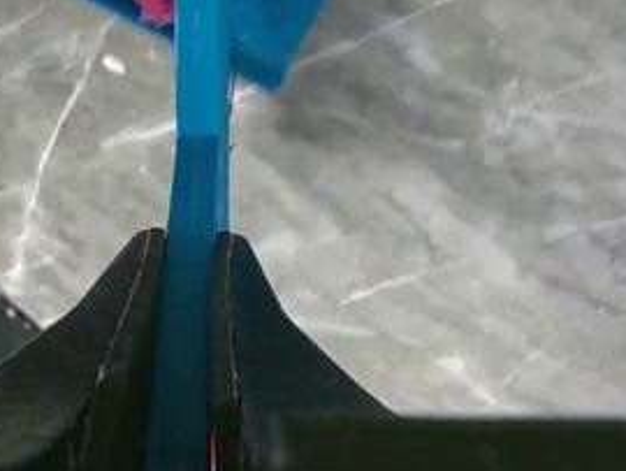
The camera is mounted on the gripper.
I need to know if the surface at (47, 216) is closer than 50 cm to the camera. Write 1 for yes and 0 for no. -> 1
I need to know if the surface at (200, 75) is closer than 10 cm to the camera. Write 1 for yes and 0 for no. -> 0
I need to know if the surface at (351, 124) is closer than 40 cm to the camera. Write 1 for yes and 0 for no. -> 1
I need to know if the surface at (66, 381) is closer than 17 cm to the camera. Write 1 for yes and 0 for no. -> 1
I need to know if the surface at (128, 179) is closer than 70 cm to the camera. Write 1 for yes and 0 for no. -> 1
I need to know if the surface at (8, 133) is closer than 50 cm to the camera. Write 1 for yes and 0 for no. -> 1
